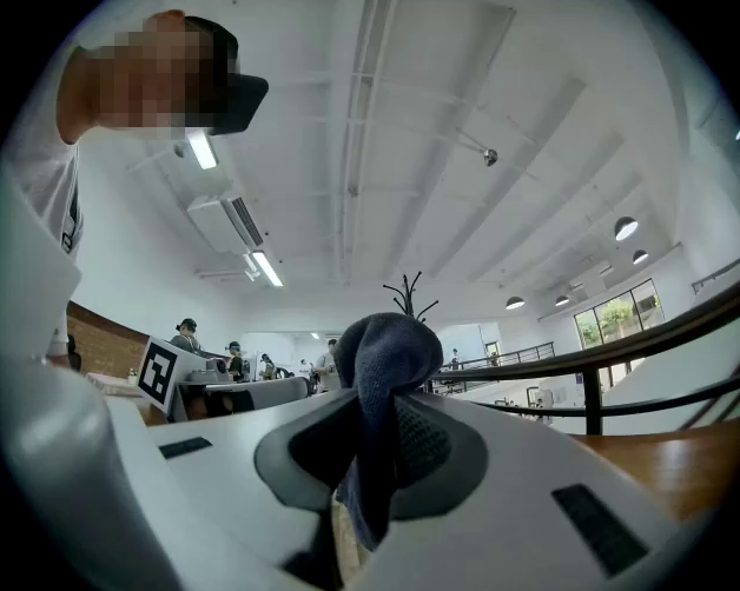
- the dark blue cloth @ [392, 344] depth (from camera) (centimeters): 10.0
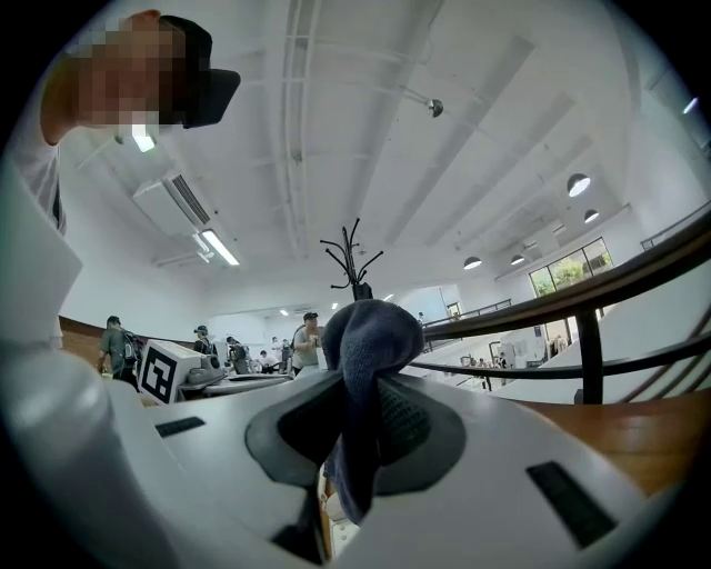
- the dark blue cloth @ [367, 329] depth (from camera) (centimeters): 10.2
